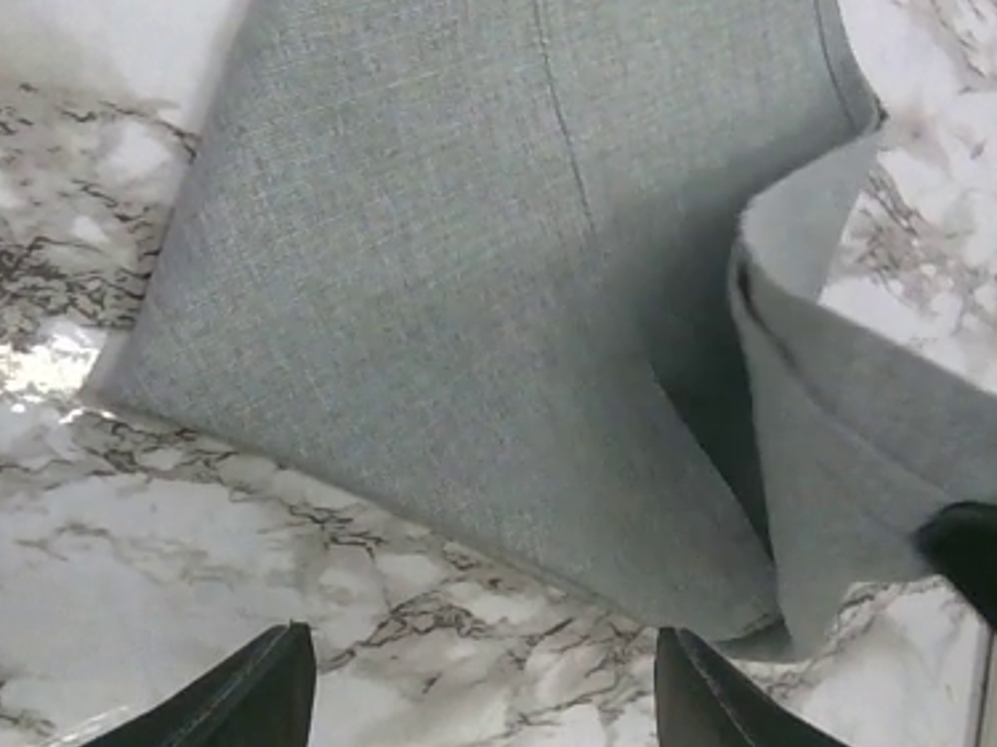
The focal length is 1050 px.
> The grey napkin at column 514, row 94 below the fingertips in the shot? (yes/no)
No.
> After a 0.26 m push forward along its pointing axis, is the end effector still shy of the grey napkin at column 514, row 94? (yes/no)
No.
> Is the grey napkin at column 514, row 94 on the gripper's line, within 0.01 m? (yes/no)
No.
